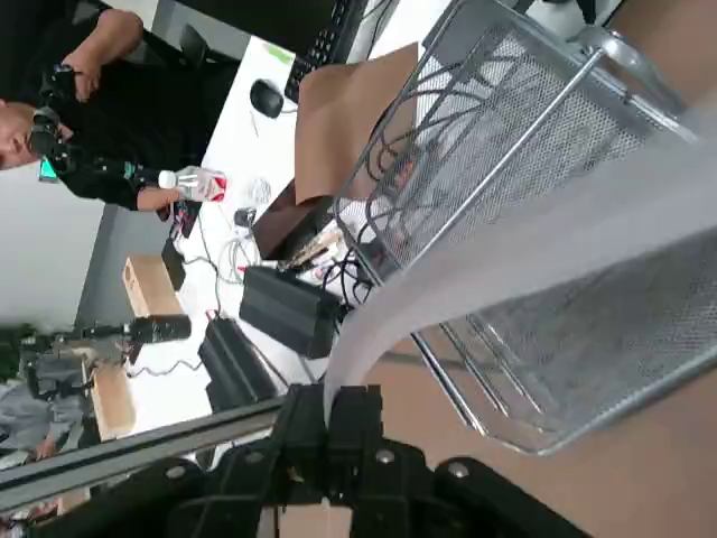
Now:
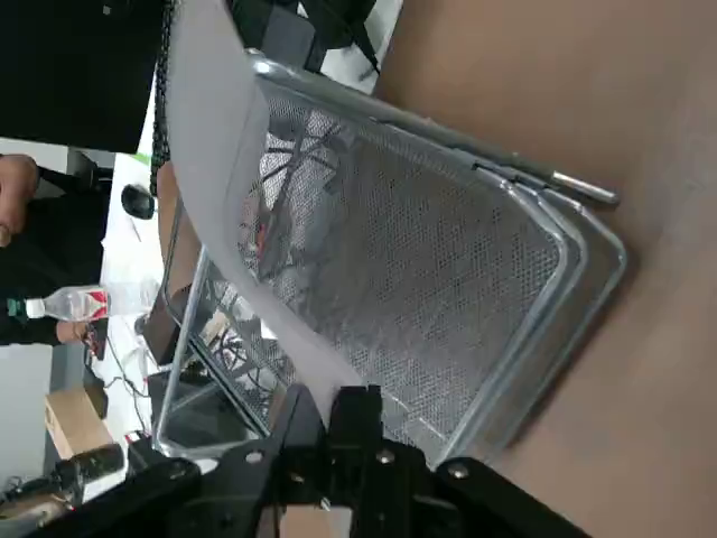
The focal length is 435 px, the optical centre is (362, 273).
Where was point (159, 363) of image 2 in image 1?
[264, 258]
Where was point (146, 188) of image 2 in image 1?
[277, 86]
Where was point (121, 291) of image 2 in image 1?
[237, 182]
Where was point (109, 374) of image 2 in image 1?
[191, 253]
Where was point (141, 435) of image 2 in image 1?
[218, 315]
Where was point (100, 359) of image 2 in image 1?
[185, 236]
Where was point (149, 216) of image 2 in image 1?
[275, 115]
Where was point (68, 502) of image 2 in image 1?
[125, 352]
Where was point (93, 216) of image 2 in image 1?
[192, 95]
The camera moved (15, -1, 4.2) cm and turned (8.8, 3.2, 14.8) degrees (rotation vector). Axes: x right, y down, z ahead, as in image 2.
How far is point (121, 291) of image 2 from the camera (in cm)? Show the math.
In image 1: (237, 182)
Lens distortion: small
Corrected for the turn = (237, 182) rotated by (-8.8, -3.2, -14.8) degrees = (202, 286)
Shift in x = 202 - 121 = 81 px
Pixels from centre = 202 - 362 = -160 px
Depth = (focal length * move right - pixels from centre * move ahead) / shift = (435 * 15 - (-160) * 4.2) / 81 = (6525 - (-672)) / 81 = 7197 / 81 = 88.9 cm
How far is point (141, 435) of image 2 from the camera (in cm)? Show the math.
In image 1: (218, 315)
Lens distortion: small
Corrected for the turn = (218, 315) rotated by (-8.8, -3.2, -14.8) degrees = (211, 426)
Shift in x = 211 - 141 = 70 px
Pixels from centre = 211 - 362 = -151 px
Depth = (focal length * move right - pixels from centre * move ahead) / shift = (435 * 15 - (-151) * 4.2) / 70 = (6525 - (-634.2)) / 70 = 7159.2 / 70 = 102.3 cm
